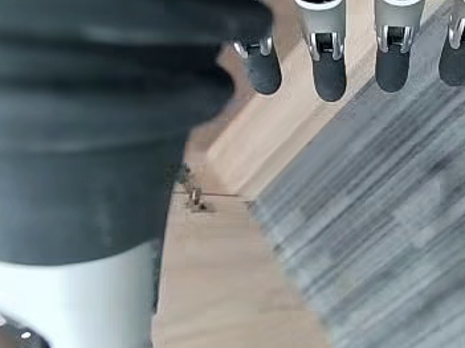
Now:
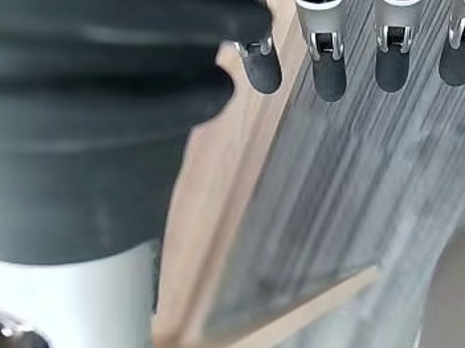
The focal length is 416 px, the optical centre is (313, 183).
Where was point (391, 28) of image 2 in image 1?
on the gripper
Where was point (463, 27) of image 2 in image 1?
on the gripper
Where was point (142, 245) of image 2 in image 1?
on the gripper
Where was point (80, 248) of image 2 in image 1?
on the gripper
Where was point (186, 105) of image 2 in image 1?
on the gripper
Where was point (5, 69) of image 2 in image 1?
on the gripper
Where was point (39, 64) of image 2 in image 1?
on the gripper
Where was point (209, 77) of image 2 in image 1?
on the gripper
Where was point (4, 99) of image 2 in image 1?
on the gripper
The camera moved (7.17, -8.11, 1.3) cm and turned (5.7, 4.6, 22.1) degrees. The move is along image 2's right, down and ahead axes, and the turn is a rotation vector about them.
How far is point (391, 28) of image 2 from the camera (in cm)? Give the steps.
In image 1: it moves with the camera, so can't triangulate
Estimated depth ~ 15.7 cm
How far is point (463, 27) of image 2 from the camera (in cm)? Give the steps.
In image 1: it moves with the camera, so can't triangulate
Estimated depth ~ 15.0 cm
